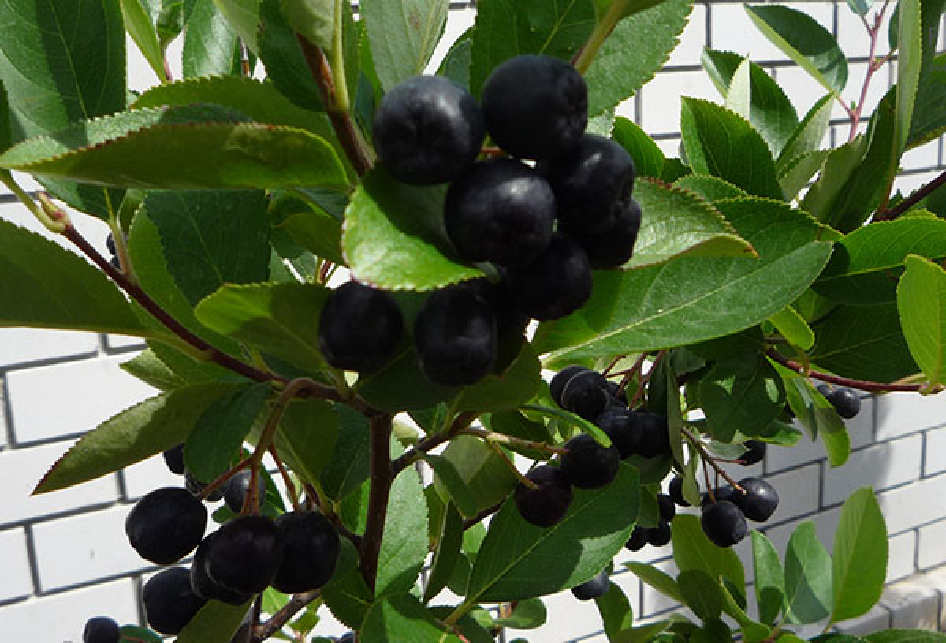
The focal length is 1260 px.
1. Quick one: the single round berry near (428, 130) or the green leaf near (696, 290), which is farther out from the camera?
The green leaf.
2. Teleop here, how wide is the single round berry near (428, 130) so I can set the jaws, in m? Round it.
It's about 0.01 metres across.
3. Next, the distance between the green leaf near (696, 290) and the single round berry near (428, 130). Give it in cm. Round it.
Around 6 centimetres.
